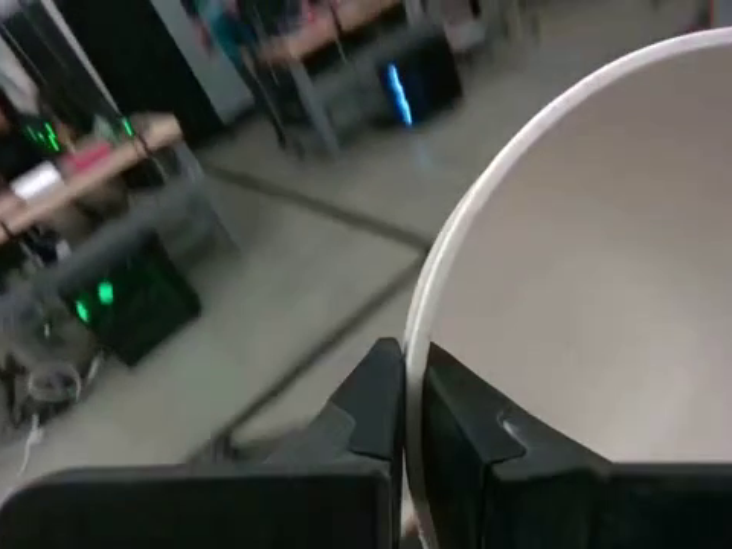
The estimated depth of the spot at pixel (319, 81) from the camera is 9.0 feet.
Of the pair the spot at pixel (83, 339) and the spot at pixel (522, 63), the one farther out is the spot at pixel (522, 63).
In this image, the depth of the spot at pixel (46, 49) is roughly 8.2 feet.
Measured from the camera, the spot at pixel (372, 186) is 8.3 feet away.
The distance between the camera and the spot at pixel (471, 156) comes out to 7.6 feet.
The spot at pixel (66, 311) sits 7.2 feet from the camera.
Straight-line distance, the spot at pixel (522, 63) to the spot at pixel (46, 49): 8.6 feet.
